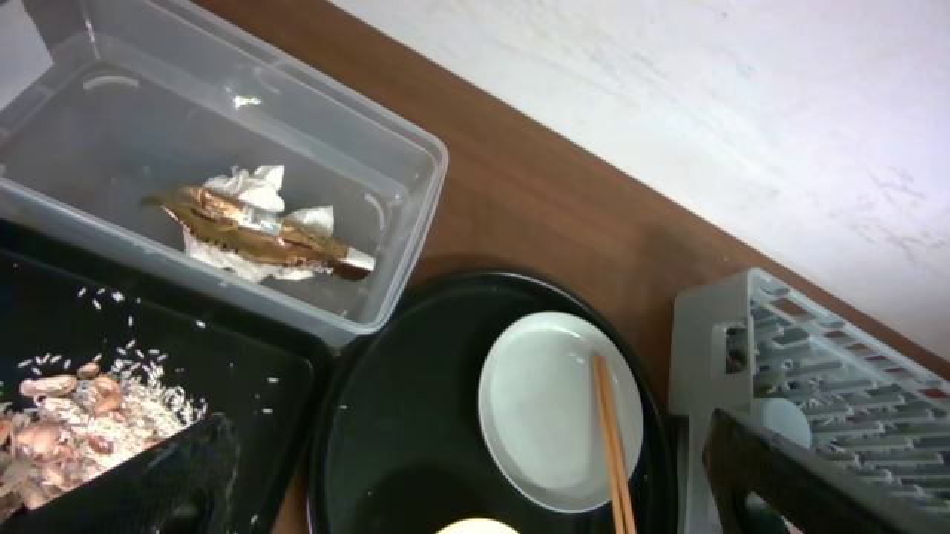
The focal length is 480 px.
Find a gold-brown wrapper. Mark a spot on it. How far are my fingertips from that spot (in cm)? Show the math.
Where the fingertips would meet: at (472, 438), depth ≈ 9.5 cm
Gold-brown wrapper: at (226, 223), depth ≈ 36.4 cm
Ahead = object depth - fingertip depth = 36.4 - 9.5 = 26.9 cm
Right of the fingertips ≈ -18.9 cm
Down from the fingertips ≈ -6.8 cm
Straight-line distance = √(ahead² + right² + down²) = √(26.9² + (-18.9)² + (-6.8)²) = 33.6 cm
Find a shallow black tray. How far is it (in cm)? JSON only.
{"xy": [407, 476], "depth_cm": 40.6}
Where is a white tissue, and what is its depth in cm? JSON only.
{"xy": [253, 187], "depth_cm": 38.2}
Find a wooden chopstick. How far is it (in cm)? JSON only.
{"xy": [621, 505], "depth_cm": 44.7}
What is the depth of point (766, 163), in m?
0.60
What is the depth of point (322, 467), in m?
0.37
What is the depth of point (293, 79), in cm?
39.3
